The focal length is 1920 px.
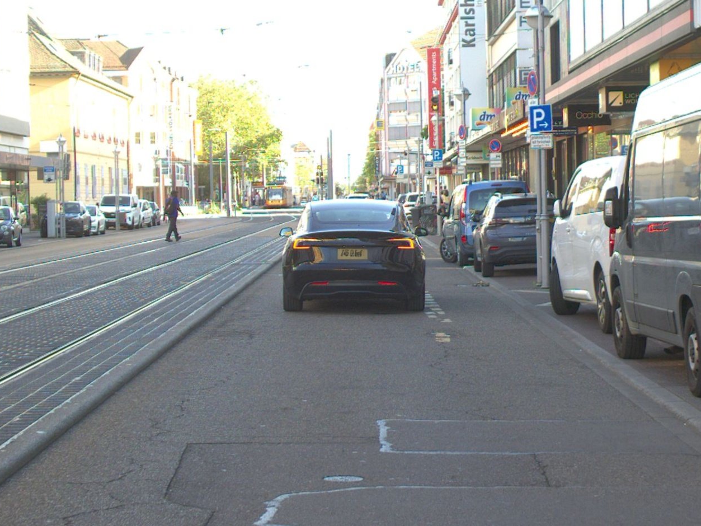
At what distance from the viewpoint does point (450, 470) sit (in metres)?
10.7

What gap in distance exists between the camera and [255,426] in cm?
1276

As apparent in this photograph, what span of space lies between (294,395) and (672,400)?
281cm

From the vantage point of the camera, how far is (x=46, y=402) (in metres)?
13.2

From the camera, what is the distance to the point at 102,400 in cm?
1338

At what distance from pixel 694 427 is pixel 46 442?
4295 millimetres

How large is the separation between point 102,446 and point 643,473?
3228 millimetres

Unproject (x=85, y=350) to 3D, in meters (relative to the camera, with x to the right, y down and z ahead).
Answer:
(-2.44, 0.80, 17.68)

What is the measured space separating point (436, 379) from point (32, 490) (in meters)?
6.26

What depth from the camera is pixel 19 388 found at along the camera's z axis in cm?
1437

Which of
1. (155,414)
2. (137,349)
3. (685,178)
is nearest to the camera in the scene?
(155,414)

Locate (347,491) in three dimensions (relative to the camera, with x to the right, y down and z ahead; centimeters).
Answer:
(-2, 117, 991)

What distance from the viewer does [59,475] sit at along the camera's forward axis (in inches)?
407

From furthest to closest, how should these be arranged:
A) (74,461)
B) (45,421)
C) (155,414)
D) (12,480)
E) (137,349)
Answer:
(137,349) → (155,414) → (45,421) → (74,461) → (12,480)

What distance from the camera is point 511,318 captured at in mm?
22755

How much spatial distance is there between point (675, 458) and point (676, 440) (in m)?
0.83

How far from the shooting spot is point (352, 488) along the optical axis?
392 inches

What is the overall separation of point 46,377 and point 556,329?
25.1 ft

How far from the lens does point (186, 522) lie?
8.87 m

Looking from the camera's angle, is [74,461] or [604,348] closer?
[74,461]

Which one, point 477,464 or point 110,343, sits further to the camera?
point 110,343

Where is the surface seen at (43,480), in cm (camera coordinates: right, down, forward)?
(-162, 114, 1020)
